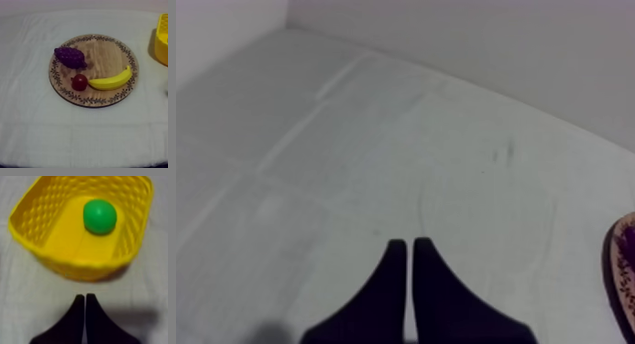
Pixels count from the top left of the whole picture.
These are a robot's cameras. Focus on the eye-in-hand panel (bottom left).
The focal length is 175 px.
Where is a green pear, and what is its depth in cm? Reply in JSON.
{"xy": [100, 215], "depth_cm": 29.0}
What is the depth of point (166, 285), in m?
0.288
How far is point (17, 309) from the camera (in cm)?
26.5
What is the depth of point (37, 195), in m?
0.259
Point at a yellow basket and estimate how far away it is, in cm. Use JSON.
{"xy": [70, 261], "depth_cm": 18.6}
